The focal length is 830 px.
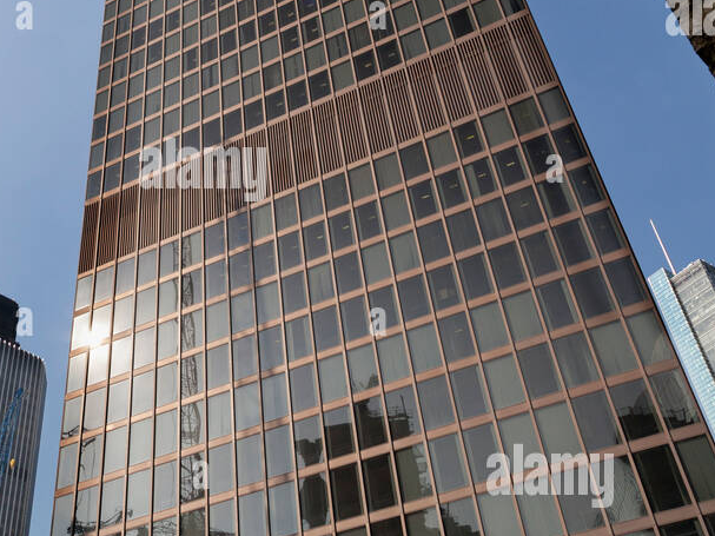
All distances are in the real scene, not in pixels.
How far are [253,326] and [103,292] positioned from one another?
1319cm

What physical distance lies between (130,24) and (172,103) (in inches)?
525

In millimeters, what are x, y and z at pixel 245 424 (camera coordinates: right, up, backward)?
(-6386, -8813, -47056)

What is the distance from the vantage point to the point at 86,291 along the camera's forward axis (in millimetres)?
57598

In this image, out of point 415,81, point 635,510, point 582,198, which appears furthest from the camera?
point 415,81

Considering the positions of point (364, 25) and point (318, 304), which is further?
point (364, 25)

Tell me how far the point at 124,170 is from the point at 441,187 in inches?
1018

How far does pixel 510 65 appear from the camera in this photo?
2087 inches

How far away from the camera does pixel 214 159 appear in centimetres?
5917

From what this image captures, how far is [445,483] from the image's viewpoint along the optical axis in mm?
41602

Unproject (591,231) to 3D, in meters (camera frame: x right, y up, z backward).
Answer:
(11.72, 1.97, -45.71)

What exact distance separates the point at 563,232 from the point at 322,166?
16.5 m

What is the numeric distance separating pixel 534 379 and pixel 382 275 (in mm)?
10770

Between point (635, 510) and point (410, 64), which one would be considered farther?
point (410, 64)

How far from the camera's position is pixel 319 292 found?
5020 centimetres

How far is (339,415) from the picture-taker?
149ft

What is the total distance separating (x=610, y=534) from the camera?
37759mm

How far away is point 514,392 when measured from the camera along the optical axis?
42580 mm

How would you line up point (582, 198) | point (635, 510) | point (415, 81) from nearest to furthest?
1. point (635, 510)
2. point (582, 198)
3. point (415, 81)

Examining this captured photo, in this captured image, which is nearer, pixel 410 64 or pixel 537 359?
pixel 537 359

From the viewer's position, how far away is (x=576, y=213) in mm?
46552

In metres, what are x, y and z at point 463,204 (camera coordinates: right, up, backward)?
(5.87, 3.73, -49.74)

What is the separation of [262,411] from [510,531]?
14.8 m
